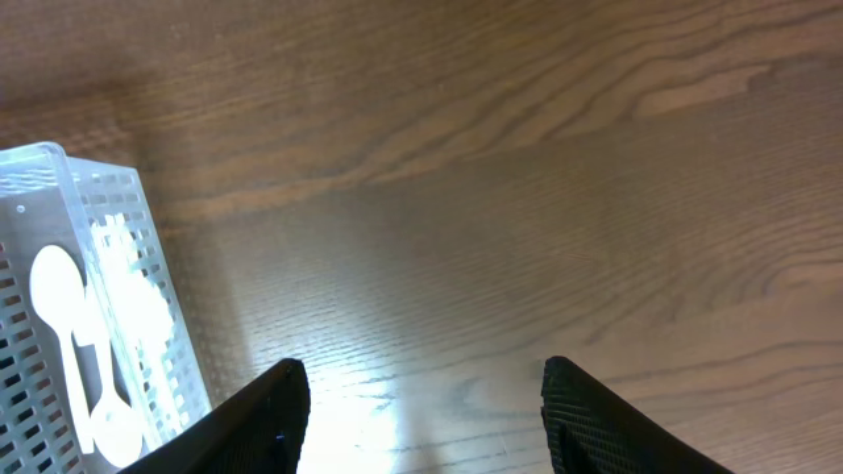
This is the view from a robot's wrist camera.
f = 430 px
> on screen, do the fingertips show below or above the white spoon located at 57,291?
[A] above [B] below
B
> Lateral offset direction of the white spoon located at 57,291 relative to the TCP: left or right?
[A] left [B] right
A
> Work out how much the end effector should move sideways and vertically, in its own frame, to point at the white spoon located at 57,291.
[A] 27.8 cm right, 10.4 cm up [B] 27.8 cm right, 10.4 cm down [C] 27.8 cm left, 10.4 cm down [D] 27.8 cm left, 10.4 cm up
C
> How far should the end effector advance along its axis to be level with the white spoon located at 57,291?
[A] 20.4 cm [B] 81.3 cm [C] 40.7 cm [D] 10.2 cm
A
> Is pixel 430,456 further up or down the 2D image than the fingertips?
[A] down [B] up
A
